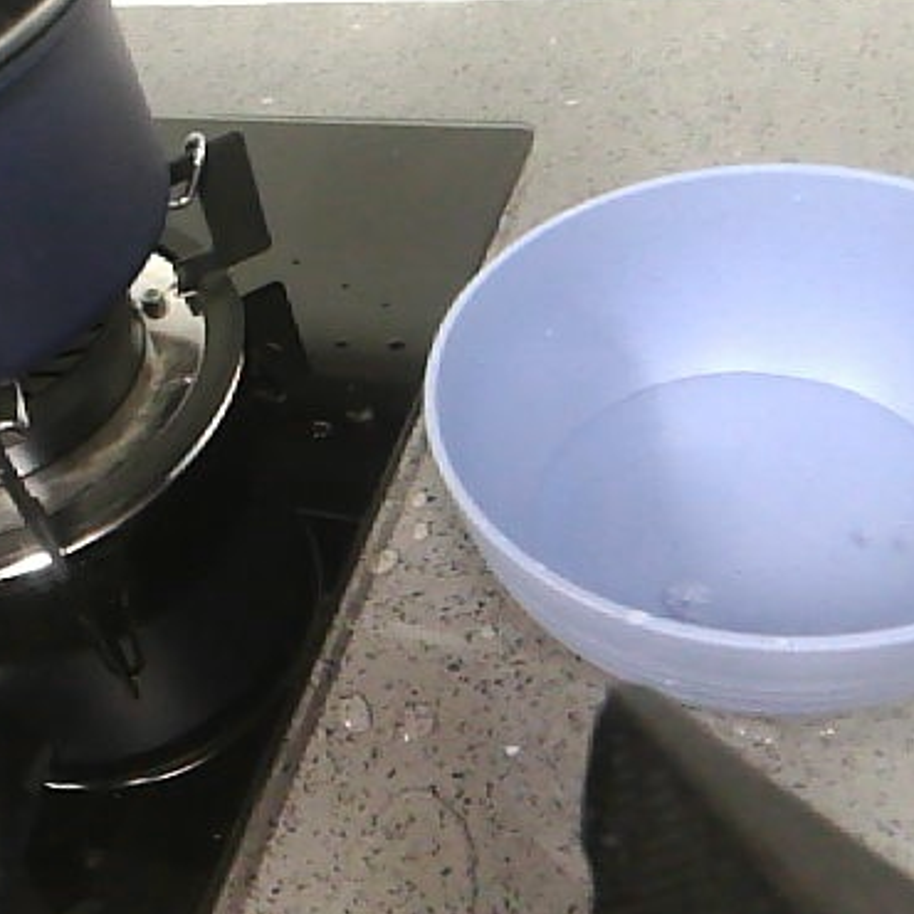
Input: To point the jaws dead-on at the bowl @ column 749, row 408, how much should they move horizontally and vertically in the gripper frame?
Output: Right 12.7 cm, down 3.4 cm.
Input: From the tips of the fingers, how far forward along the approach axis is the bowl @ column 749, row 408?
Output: 21.7 cm.
